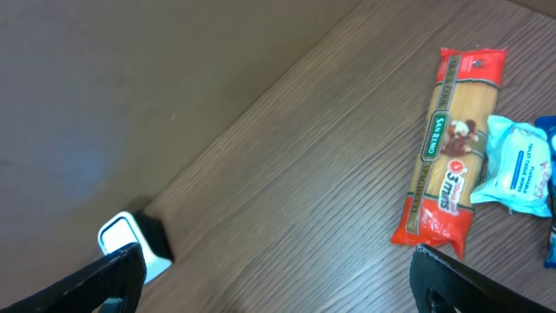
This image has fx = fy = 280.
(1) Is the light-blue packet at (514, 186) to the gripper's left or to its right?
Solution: Right, that's it.
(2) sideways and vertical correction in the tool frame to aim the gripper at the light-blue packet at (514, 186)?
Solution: Move 11.1in right and 3.9in down.
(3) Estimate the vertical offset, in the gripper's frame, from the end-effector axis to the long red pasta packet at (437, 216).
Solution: Move 5.7in down.
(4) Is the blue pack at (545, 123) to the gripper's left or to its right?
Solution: Right, that's it.
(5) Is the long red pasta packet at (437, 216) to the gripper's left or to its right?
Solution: Right, that's it.
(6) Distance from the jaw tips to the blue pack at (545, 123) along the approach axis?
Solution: That'd be 10.7in.
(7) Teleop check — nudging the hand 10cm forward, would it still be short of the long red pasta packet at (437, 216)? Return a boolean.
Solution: true
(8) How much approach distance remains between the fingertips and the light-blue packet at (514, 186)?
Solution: About 8.5in along the axis.
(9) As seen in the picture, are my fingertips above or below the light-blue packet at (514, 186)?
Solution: The fingertips appear below the light-blue packet at (514, 186) in the picture.
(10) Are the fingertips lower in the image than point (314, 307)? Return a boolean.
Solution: False.
